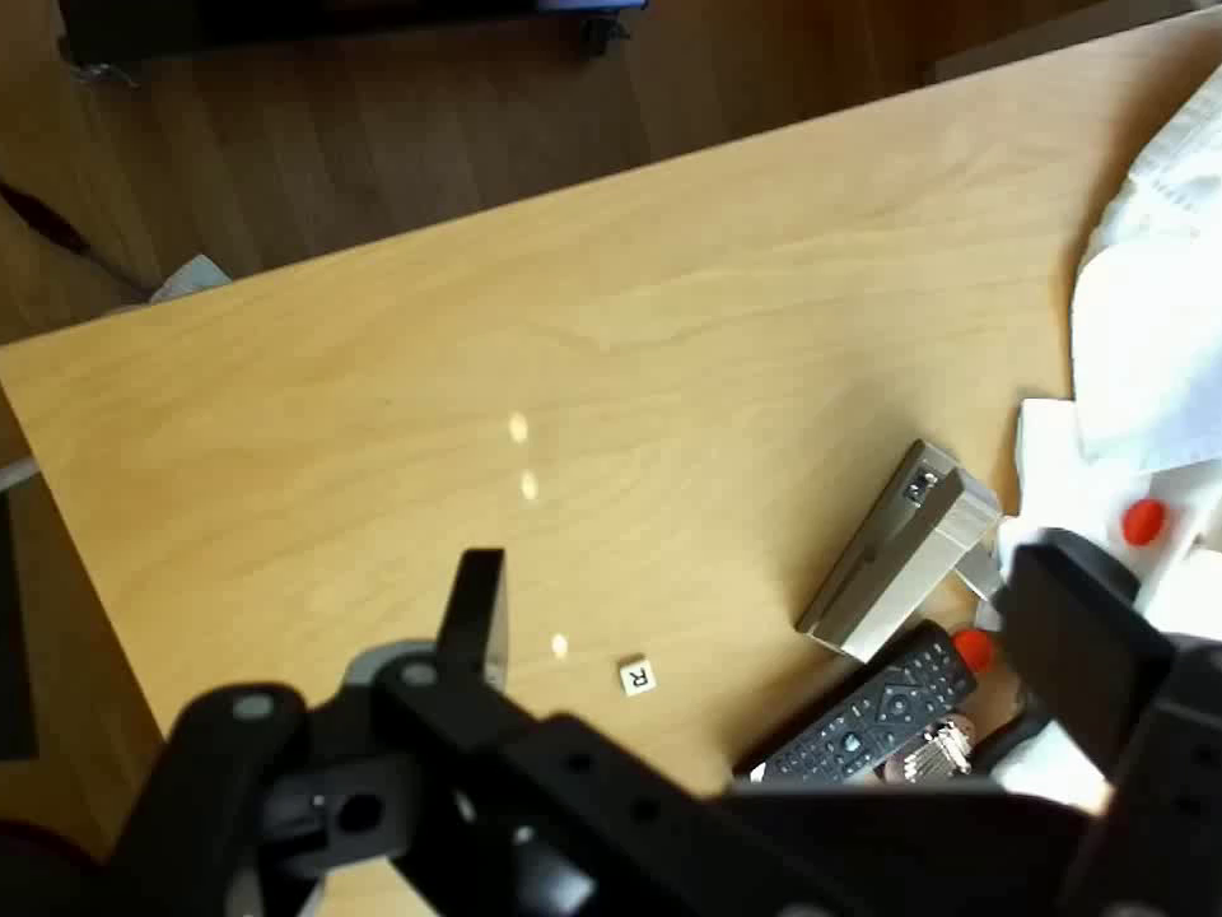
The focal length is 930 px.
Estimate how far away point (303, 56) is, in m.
1.150
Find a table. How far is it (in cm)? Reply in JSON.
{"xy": [337, 382], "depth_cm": 49.7}
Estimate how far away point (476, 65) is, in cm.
119.5
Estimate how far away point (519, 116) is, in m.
1.221
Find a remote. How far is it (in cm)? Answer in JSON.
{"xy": [866, 716], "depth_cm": 57.7}
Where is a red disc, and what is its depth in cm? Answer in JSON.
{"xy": [975, 648], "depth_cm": 61.1}
